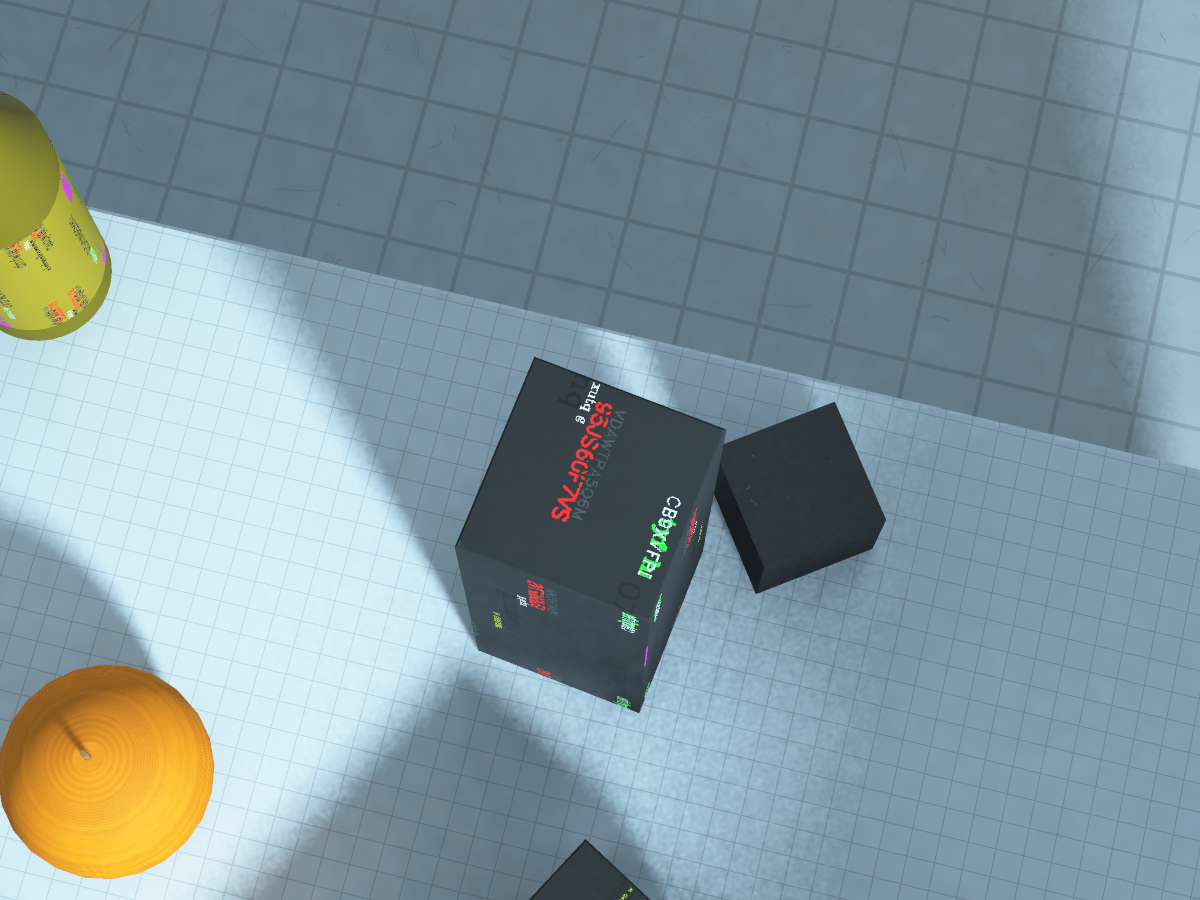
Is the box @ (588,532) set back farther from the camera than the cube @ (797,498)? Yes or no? no
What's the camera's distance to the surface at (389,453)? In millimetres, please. 1075 mm
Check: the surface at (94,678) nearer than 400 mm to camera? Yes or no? no
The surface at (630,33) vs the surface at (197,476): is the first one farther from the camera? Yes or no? yes
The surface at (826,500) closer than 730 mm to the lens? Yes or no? no
